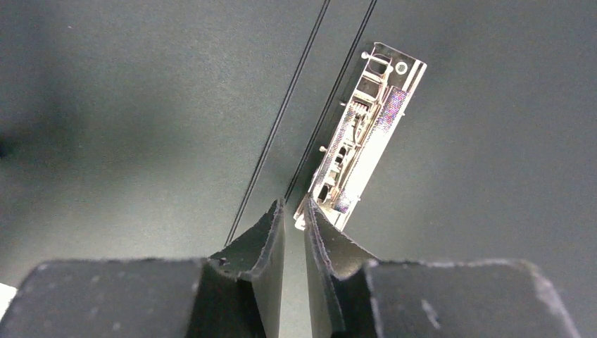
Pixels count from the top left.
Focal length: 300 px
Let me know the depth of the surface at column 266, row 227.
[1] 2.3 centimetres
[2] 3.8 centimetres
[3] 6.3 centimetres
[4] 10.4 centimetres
[4]
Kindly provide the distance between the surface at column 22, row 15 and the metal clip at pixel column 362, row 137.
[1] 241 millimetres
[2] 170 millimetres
[2]
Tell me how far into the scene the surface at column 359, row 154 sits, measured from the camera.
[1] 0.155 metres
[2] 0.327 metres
[1]
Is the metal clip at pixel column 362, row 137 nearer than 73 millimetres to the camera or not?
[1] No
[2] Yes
[1]
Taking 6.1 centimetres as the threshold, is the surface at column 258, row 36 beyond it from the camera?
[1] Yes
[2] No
[1]
